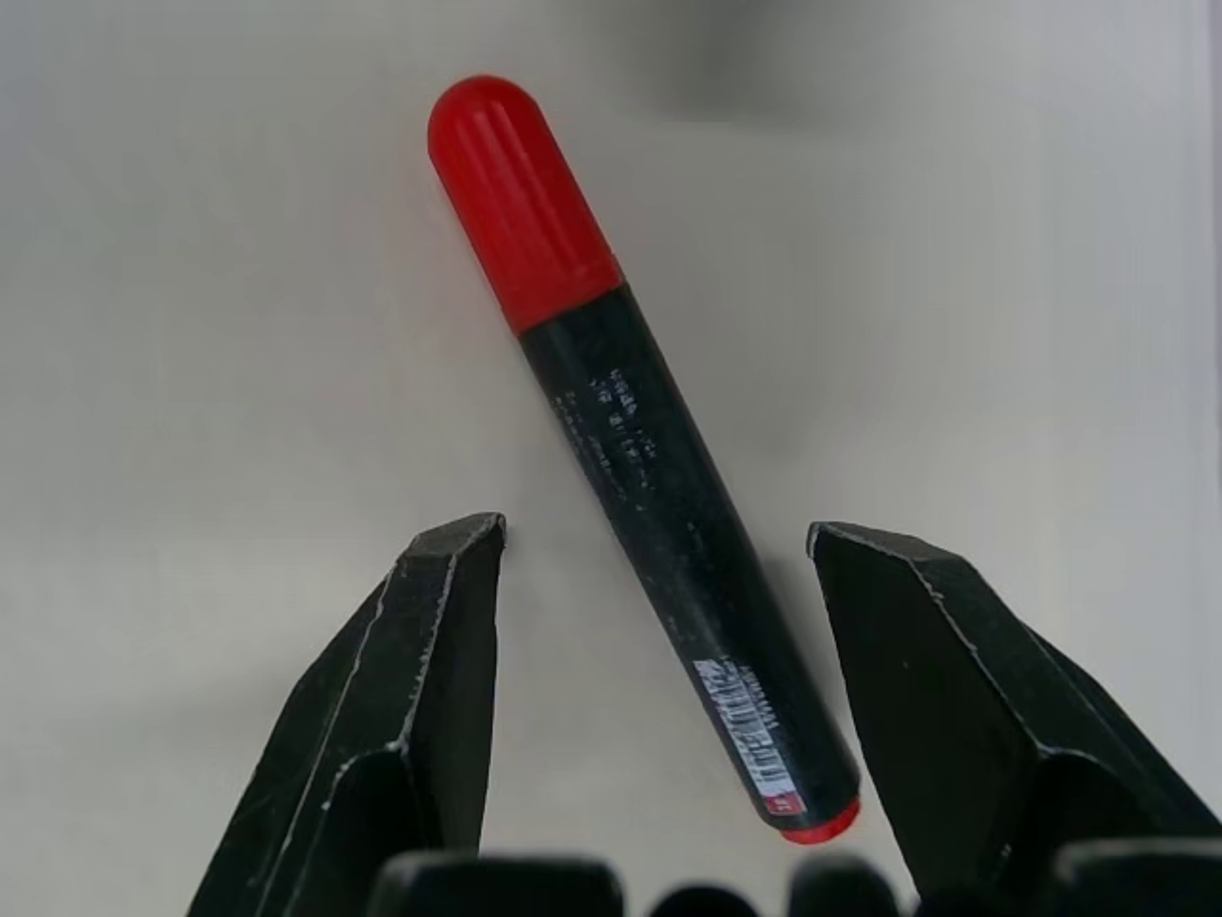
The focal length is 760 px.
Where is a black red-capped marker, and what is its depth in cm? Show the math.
Position in the image: (631, 447)
Edge pixels: (458, 84), (834, 836)
Size in the image = sqrt((834 - 458)**2 + (836 - 84)**2) = 841 px
Actual size ~ 12.6 cm
Distance = focal length * actual size / size in the image = 760 * 12.6 / 841 = 11.4 cm
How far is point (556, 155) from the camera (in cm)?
10.6
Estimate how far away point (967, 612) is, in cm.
7.1
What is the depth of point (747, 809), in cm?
13.1
